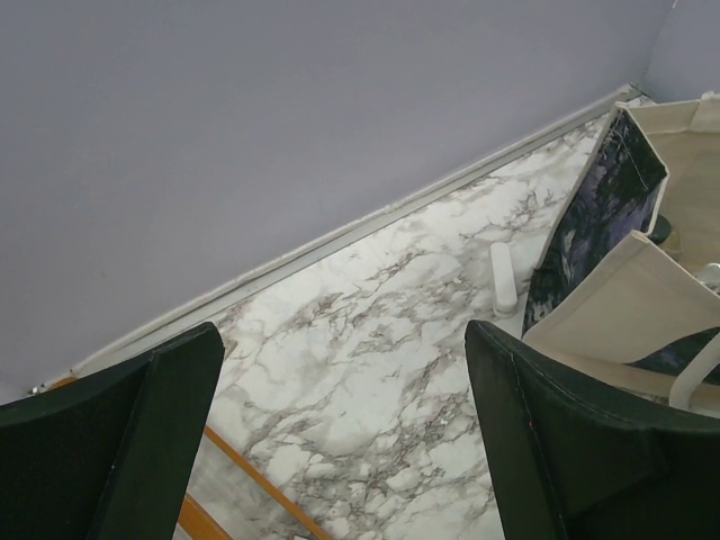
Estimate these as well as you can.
Prompt: Does the camera see the spot at pixel (495, 473) at a greater distance than the spot at pixel (161, 219)?
Response: no

Prompt: Does the camera see the spot at pixel (113, 23) at a greater distance than the spot at pixel (399, 324)?
Response: no

Prompt: Does the camera see the spot at pixel (206, 226) at a greater distance than the spot at pixel (162, 432)?
Response: yes

